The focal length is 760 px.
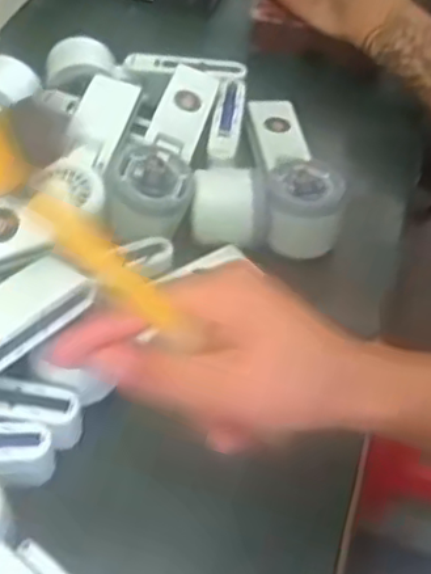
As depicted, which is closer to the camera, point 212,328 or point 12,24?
point 212,328

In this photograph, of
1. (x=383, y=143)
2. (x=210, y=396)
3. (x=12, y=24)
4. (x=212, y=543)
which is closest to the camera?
(x=210, y=396)

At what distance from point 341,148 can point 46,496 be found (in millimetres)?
374

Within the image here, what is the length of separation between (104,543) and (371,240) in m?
0.286

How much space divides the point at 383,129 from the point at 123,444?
1.231ft

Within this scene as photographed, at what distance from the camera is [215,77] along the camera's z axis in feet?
2.066

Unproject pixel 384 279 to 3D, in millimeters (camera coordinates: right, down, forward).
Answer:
(127, -6, 568)

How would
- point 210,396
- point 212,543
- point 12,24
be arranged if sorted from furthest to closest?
point 12,24
point 212,543
point 210,396

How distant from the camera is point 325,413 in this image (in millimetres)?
364

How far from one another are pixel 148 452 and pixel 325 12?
413mm

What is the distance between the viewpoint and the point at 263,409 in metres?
0.357

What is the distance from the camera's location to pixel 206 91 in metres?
0.609

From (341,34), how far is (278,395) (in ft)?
1.363

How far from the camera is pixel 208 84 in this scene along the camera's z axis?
615 mm

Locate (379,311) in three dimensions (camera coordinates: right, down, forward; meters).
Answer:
(0.122, 0.017, 0.565)

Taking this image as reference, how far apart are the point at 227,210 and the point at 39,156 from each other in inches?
11.20

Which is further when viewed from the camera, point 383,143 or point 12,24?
point 12,24

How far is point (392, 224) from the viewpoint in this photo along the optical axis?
608 millimetres

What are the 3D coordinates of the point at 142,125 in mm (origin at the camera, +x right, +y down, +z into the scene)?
(-58, -130, 604)

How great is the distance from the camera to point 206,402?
0.355 m

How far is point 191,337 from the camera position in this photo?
35.4cm

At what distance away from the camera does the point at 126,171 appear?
0.527m

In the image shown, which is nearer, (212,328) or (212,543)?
(212,328)
